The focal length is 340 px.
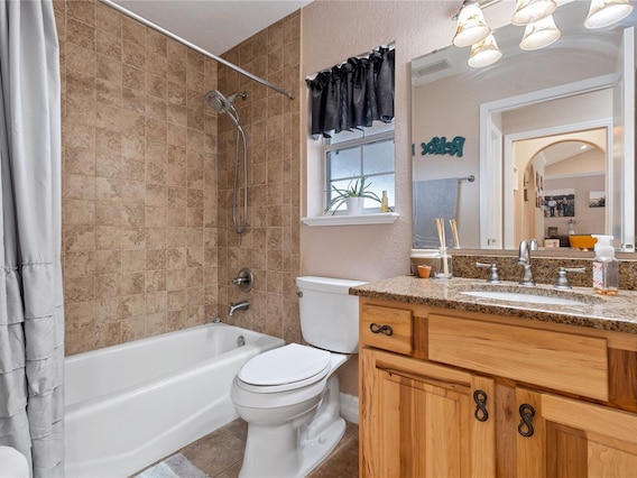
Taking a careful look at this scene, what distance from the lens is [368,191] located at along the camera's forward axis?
202 centimetres

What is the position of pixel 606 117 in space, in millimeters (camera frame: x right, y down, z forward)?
(1029, -436, 1259)

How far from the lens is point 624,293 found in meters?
1.12

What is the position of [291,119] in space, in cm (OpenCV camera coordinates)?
(-18, -75, 211)

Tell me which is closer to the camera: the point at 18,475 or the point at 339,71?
the point at 18,475

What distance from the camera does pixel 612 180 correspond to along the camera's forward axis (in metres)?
1.26

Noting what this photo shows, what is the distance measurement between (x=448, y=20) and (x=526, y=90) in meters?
0.49

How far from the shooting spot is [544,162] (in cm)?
137

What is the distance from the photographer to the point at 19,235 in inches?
36.4

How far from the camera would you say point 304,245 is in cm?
207

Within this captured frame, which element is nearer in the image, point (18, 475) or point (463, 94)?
point (18, 475)

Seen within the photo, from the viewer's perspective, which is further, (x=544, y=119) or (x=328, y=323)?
(x=328, y=323)

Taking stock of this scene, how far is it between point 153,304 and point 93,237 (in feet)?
1.83

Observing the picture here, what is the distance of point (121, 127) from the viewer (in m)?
2.03

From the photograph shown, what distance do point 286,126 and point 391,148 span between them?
673mm

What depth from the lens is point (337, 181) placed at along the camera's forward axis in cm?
218

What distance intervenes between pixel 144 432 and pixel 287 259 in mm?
1139

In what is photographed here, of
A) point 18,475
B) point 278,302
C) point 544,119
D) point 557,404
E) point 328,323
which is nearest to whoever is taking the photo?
point 18,475

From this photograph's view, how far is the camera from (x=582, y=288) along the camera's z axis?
4.03 ft

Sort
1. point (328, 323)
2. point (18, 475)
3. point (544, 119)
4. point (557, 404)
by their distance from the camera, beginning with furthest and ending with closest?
point (328, 323), point (544, 119), point (557, 404), point (18, 475)

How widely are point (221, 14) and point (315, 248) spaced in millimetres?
1565

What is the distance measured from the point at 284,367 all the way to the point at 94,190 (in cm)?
150

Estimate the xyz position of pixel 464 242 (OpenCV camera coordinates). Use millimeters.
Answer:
(645, 18, 1528)
